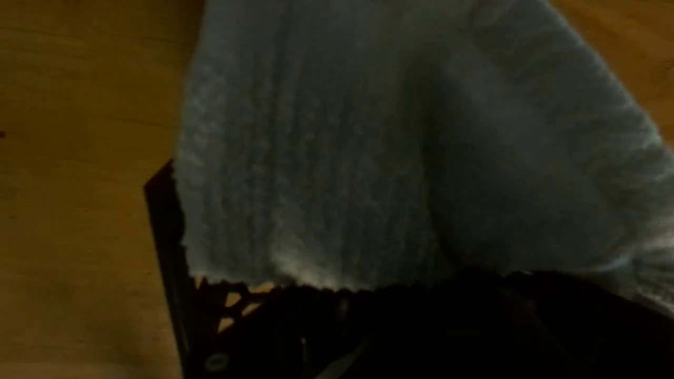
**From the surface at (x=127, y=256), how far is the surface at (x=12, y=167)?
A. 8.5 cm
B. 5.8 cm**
A.

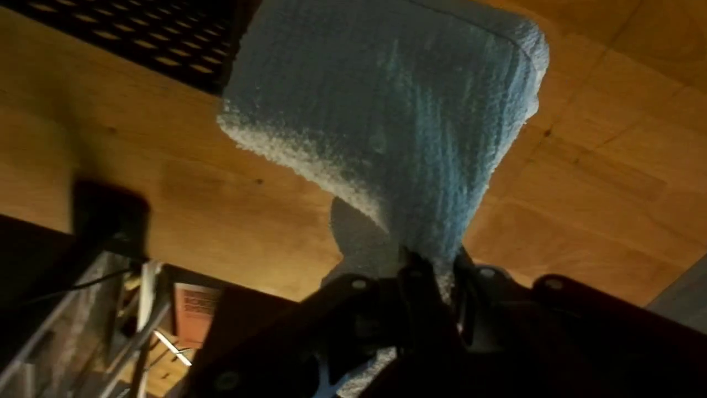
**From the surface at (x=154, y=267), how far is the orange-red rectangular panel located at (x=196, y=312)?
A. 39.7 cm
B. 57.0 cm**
B.

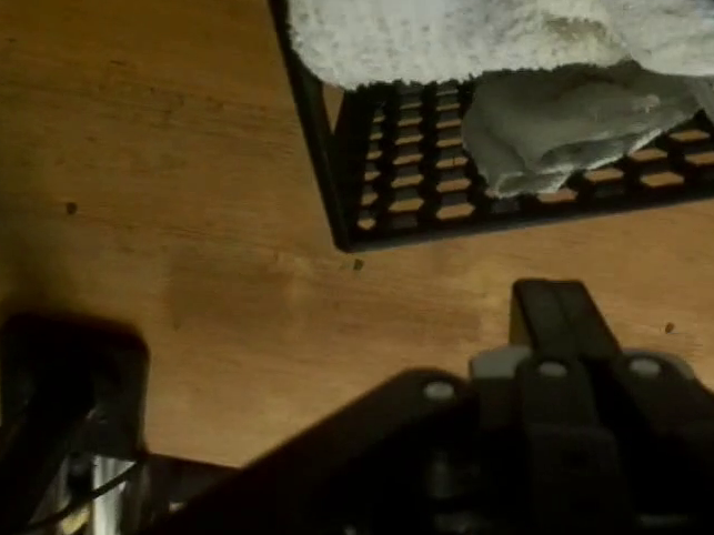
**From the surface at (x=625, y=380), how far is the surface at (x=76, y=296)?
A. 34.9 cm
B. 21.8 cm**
A.

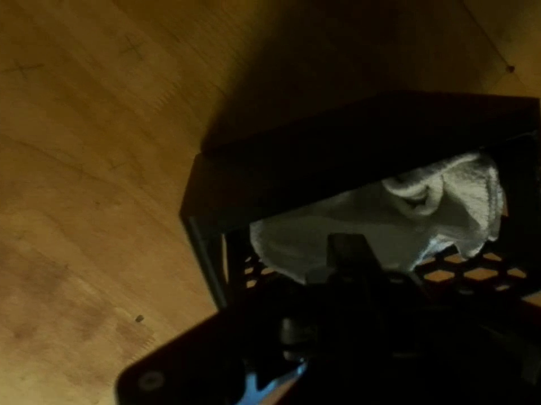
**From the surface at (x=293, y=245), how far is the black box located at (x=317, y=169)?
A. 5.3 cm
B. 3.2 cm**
A.

